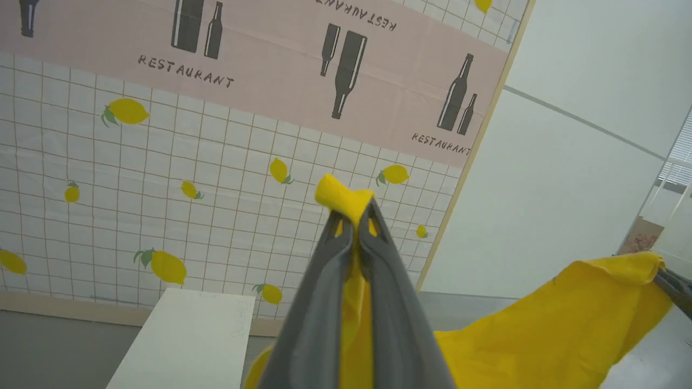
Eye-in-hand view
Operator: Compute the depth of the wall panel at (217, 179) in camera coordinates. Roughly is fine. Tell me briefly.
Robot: Roughly 572 millimeters.
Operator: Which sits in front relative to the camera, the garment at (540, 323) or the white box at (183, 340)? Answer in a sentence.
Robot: That's the garment.
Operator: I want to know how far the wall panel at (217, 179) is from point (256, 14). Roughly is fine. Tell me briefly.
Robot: About 340 millimeters apart.
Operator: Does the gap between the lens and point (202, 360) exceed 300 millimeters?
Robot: yes
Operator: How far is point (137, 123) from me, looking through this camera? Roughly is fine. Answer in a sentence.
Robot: It's roughly 504 millimeters from the lens.
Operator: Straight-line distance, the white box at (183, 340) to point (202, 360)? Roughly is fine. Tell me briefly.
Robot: Looks like 63 millimeters.
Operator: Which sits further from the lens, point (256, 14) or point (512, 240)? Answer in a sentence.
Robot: I'd go with point (512, 240).
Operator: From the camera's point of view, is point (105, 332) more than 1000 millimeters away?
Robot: no
